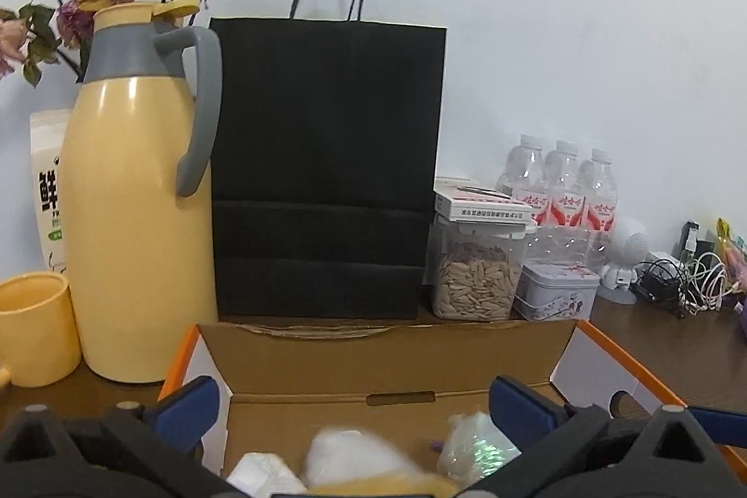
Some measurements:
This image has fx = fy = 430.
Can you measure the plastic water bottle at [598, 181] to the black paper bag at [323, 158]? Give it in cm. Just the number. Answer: 40.4
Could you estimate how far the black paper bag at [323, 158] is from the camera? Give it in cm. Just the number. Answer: 42.5
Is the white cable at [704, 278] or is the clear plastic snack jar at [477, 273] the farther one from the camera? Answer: white cable
